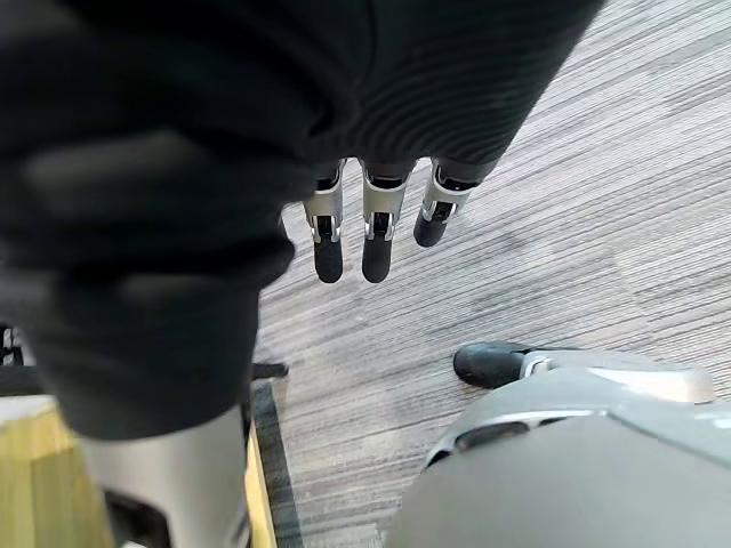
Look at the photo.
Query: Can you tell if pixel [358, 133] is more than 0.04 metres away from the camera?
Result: yep
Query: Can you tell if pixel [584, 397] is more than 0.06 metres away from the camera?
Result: yep
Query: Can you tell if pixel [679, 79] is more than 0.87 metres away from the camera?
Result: nope
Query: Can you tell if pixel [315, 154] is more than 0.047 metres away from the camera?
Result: yep
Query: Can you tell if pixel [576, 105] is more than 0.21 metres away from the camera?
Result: yep
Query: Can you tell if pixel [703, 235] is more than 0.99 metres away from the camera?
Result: nope
